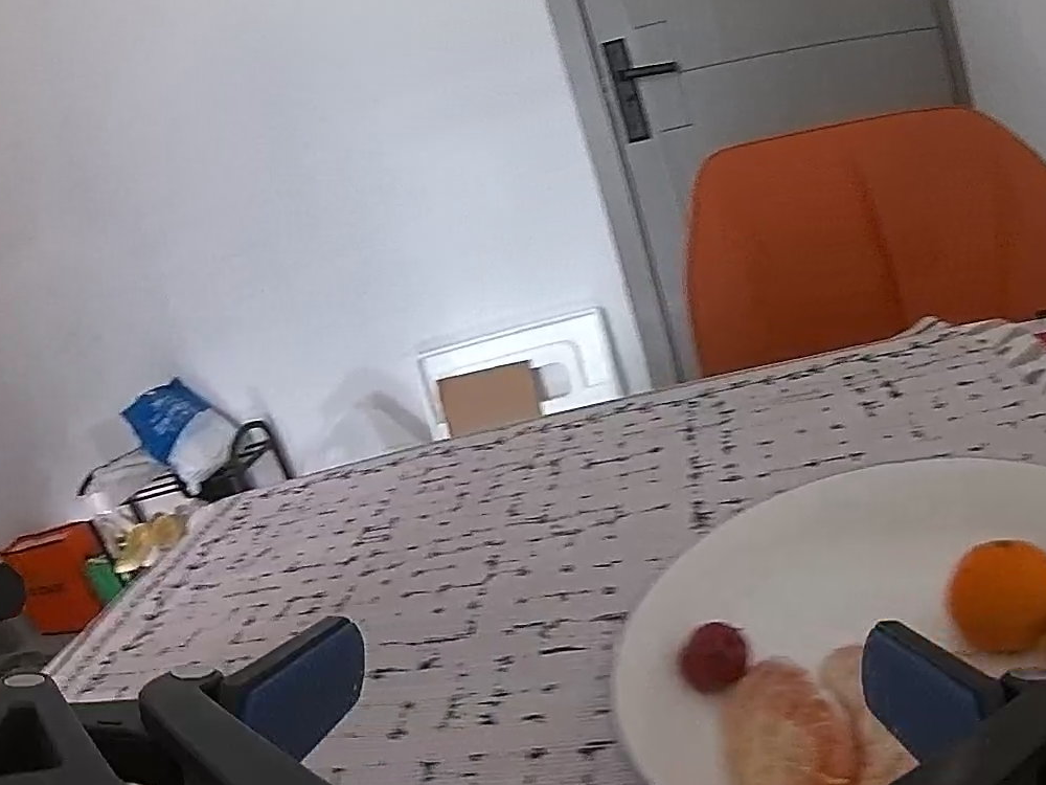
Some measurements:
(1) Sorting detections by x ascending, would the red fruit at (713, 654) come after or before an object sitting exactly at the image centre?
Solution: after
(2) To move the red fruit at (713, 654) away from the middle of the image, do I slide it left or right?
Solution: right
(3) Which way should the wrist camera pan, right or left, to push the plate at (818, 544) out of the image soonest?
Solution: left
